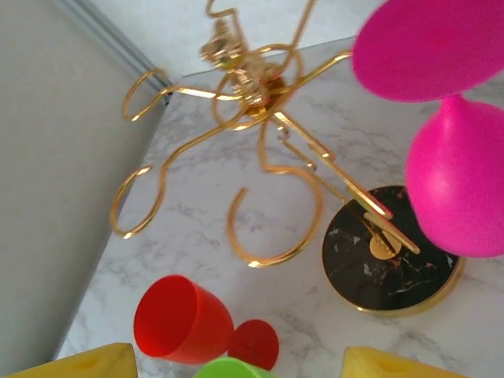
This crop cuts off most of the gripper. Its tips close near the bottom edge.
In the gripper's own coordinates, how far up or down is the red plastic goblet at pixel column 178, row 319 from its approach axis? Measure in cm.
down: 20.9 centimetres
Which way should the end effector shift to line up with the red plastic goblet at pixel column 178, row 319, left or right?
left
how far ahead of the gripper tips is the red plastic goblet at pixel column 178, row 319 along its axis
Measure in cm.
26.8 centimetres
